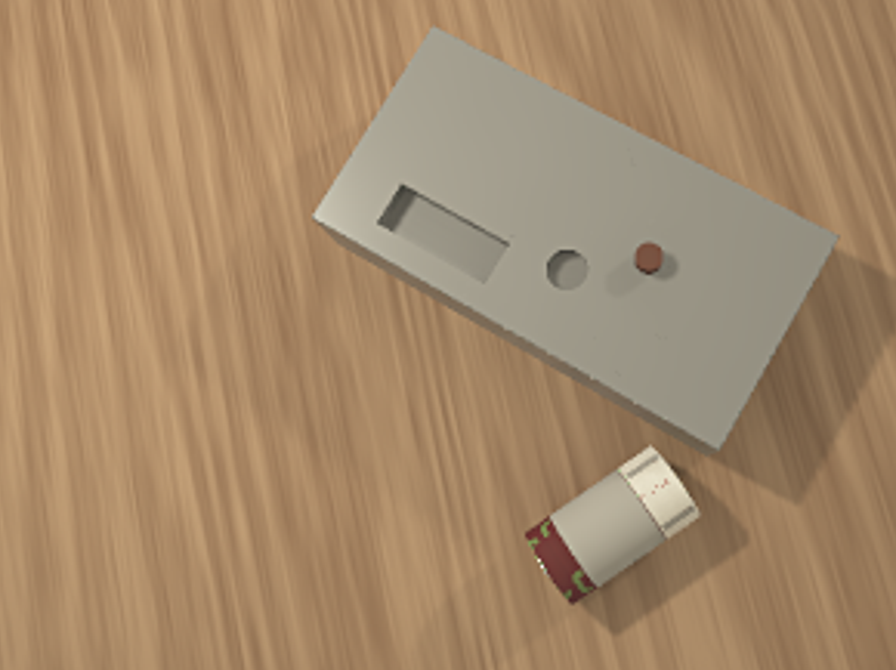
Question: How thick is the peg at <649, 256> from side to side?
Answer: approx. 0.01 m

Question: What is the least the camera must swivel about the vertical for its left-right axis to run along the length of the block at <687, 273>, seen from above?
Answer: approx. 31 deg

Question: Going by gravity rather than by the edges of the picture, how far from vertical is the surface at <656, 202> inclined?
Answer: approx. 90 deg

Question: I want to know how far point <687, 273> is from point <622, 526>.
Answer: approx. 0.10 m

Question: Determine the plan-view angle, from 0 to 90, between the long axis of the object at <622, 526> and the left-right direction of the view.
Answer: approx. 33 deg

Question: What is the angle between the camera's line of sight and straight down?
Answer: approx. 13 deg

